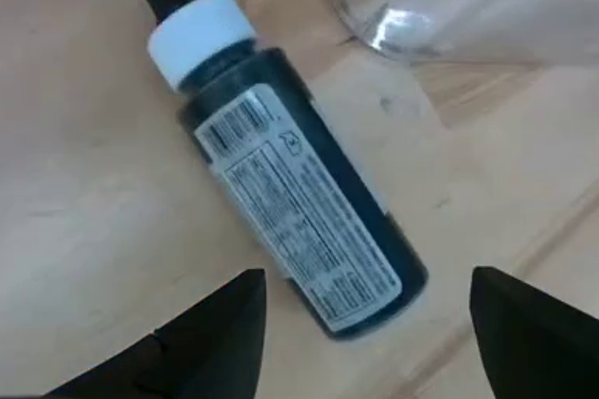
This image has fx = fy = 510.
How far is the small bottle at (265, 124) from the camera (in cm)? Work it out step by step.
Real size: about 3.1 cm
Endpoints: (208, 162), (310, 95)
Apparent size = sqrt((310 - 208)^2 + (162 - 95)^2) = 122 px
Depth = focal length * real size / apparent size = 510 * 3.1 / 122 = 13.0 cm
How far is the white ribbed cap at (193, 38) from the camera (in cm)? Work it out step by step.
Real size: about 2.6 cm
Endpoints: (157, 63), (239, 8)
Apparent size = sqrt((239 - 157)^2 + (63 - 8)^2) = 99 px
Depth = focal length * real size / apparent size = 510 * 2.6 / 99 = 13.4 cm
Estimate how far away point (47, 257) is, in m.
0.133
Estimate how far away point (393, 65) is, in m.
0.174
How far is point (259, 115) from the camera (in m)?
0.122
